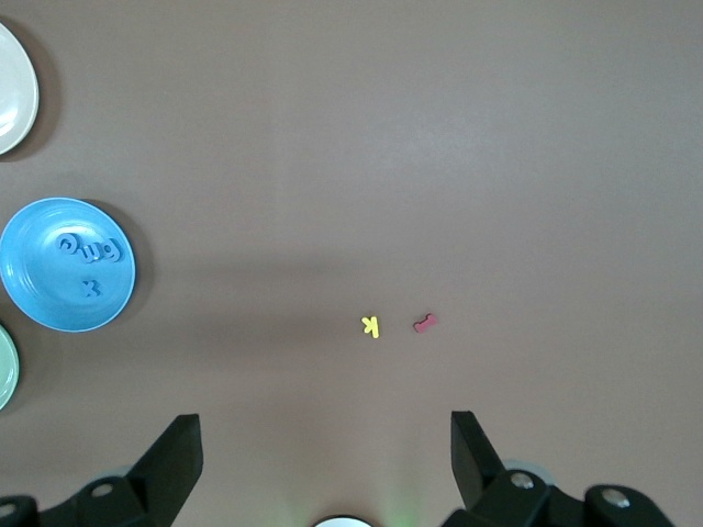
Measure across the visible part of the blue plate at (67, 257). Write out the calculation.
Real size ~ 19.7 cm
Edge pixels: (68, 198), (68, 331)
Size in the image = 331 - 198 = 133 px
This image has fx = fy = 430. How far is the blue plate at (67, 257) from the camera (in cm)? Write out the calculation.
Distance from the camera = focal length * real size / size in the image = 430 * 19.7 / 133 = 63.7 cm
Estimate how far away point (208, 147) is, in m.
0.606
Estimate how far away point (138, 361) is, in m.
0.662
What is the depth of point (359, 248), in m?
0.628
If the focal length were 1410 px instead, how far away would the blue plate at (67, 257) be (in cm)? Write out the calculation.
Distance from the camera = focal length * real size / size in the image = 1410 * 19.7 / 133 = 208.8 cm
